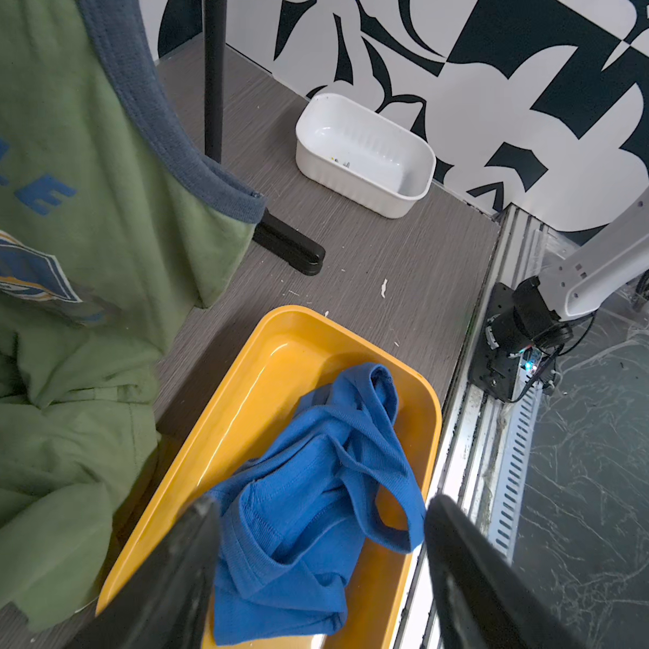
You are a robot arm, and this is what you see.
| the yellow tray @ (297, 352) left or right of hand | Left |
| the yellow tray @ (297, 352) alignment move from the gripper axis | Left by 3 centimetres, down by 18 centimetres |
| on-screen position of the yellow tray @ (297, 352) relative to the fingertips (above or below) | Above |
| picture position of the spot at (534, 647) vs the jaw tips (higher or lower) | Lower |
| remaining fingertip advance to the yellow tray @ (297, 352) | 36 centimetres |
